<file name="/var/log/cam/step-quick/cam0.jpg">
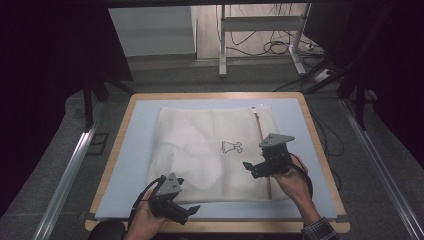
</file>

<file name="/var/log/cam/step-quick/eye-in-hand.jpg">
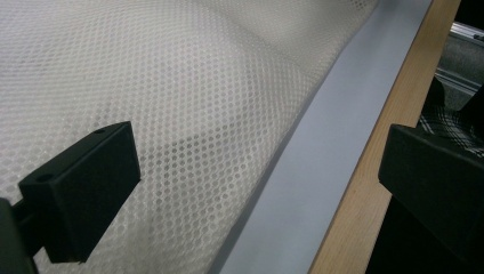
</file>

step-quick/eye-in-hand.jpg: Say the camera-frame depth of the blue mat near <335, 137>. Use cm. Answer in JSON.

{"result_cm": 17.4}

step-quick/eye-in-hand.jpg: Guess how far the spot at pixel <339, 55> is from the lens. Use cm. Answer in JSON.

{"result_cm": 21.4}

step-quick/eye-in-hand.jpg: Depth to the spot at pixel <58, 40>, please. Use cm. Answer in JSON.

{"result_cm": 16.2}

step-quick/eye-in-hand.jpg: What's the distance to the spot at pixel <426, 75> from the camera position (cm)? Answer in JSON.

{"result_cm": 23.8}

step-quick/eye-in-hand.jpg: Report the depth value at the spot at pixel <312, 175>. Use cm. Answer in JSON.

{"result_cm": 16.0}

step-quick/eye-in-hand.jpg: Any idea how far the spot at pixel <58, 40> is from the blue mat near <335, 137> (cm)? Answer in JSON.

{"result_cm": 19.8}

